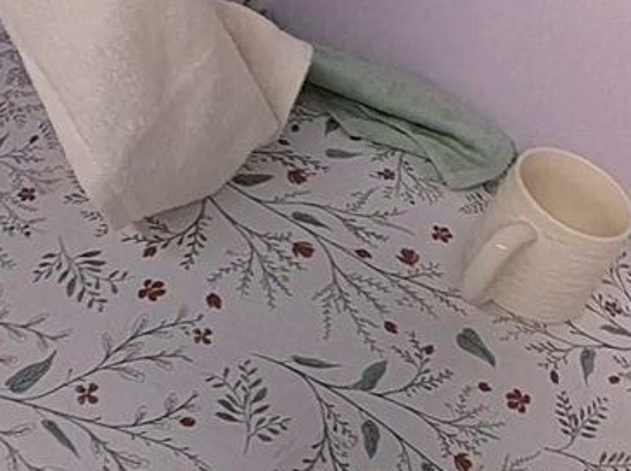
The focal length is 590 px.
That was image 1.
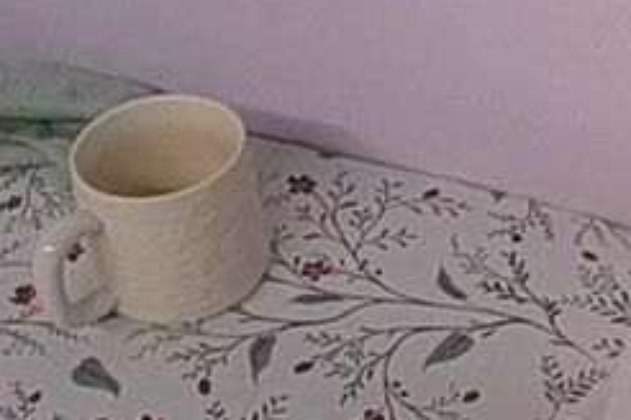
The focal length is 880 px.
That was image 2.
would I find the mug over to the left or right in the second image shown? Left
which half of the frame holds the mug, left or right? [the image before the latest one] Right
